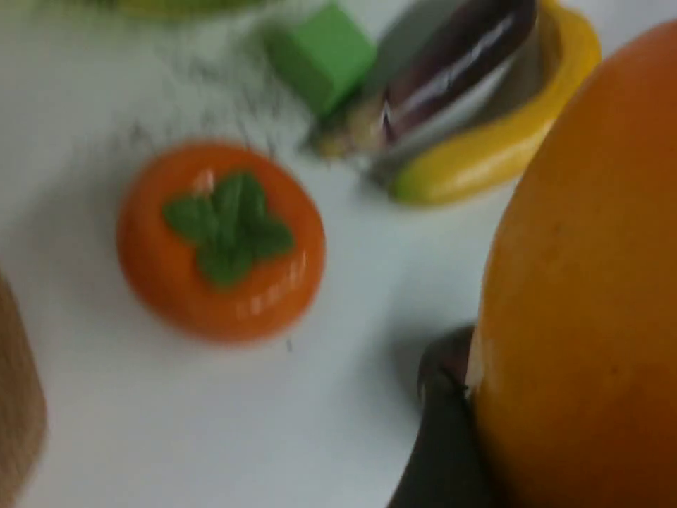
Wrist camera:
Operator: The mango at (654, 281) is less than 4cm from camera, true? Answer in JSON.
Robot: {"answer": false}
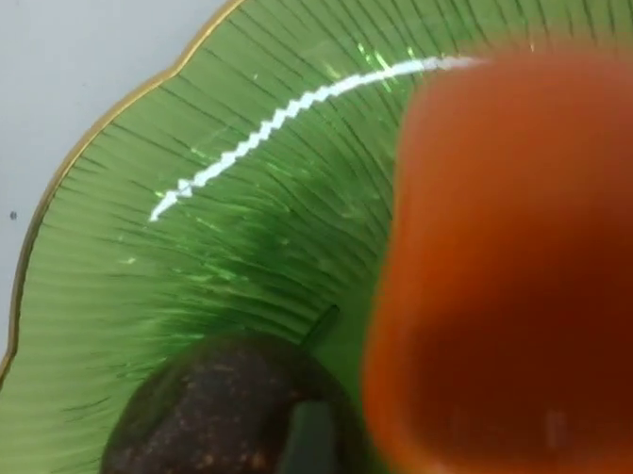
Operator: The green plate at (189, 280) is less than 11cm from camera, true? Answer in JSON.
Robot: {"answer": false}
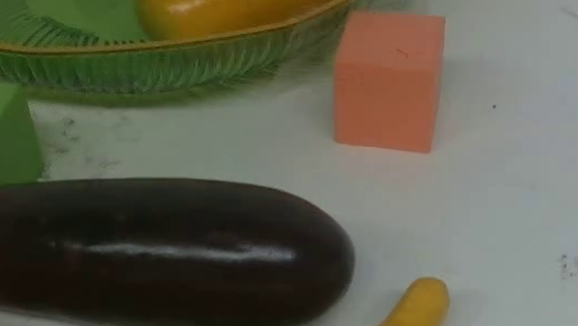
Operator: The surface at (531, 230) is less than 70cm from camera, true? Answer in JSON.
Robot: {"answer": true}
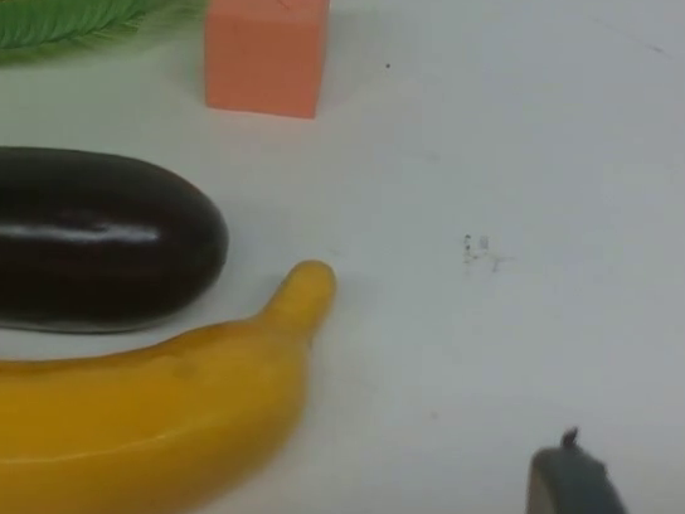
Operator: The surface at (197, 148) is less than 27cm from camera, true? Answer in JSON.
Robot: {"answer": false}
